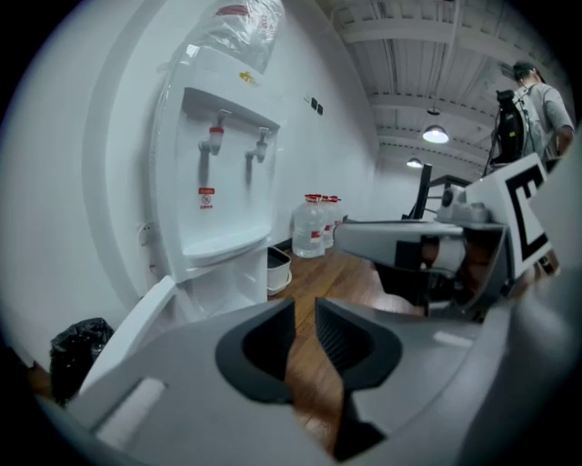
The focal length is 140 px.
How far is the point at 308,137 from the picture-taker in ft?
3.444

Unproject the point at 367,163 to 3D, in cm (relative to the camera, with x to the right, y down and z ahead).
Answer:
(178.7, -165.4, 293.4)

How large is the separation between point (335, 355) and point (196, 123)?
0.361 meters

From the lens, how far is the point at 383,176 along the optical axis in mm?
3844

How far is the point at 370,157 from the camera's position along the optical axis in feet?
10.067

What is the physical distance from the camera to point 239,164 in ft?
0.927

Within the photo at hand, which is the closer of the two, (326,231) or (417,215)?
(326,231)

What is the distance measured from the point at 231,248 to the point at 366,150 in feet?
11.579

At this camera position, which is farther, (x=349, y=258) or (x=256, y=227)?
(x=349, y=258)

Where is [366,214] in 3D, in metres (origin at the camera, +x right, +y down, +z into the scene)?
(2.307, -0.522, 4.082)

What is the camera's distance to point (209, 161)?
0.738 ft

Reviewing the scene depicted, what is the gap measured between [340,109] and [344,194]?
119.9 cm

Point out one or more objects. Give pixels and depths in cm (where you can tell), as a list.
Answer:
- person (537, 99)
- dispenser (227, 182): 27.3 cm

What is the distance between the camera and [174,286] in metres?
0.197

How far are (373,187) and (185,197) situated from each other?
191.86 inches

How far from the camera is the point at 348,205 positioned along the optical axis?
2.331 metres

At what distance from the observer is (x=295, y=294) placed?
69.9cm

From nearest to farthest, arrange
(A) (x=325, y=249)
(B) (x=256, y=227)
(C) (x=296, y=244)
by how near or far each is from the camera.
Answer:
1. (B) (x=256, y=227)
2. (C) (x=296, y=244)
3. (A) (x=325, y=249)
